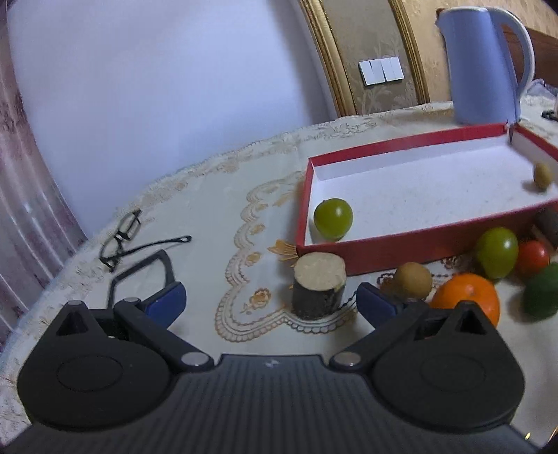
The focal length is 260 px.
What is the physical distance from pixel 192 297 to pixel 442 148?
34.6cm

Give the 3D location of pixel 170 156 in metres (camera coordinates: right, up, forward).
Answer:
(-0.389, 0.248, 0.927)

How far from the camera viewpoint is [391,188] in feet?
0.865

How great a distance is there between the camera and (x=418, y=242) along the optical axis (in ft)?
0.508

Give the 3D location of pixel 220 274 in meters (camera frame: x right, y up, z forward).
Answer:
(-0.048, -0.051, 0.241)

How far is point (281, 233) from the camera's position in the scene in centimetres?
26.3

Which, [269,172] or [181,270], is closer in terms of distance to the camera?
[181,270]

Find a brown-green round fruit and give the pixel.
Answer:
[542,176]

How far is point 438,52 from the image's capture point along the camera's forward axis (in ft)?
2.461

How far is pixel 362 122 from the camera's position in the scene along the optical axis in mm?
537

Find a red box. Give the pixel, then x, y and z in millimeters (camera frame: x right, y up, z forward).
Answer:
(412, 241), at (94, -14, 156)

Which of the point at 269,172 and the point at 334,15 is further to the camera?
the point at 334,15

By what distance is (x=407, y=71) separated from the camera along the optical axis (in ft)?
2.518

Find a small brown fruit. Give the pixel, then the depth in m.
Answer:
(413,279), 0.138 m

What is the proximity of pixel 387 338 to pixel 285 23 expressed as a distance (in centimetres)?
101.0

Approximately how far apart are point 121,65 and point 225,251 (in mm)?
934

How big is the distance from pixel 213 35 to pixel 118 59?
377 millimetres

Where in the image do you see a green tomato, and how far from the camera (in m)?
[333,218], 0.213 m

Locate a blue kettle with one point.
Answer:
(485, 63)

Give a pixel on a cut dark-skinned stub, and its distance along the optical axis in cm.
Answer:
[319, 285], 15.2 cm

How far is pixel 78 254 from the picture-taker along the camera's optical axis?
443 mm

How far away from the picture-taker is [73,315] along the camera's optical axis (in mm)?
72

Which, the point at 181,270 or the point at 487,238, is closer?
the point at 487,238
